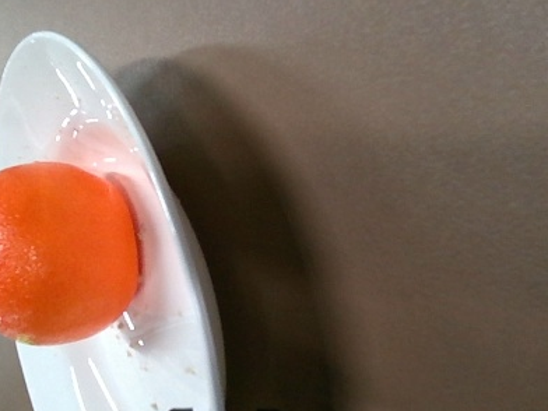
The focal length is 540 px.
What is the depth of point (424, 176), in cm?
11.6
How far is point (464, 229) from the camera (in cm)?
11.0
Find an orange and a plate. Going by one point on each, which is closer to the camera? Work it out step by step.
Orange: pixel (55, 252), depth: about 18.9 cm
Plate: pixel (90, 105), depth: about 21.1 cm
Depths: 18.9 < 21.1
Closer to the camera: orange
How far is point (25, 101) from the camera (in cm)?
23.2
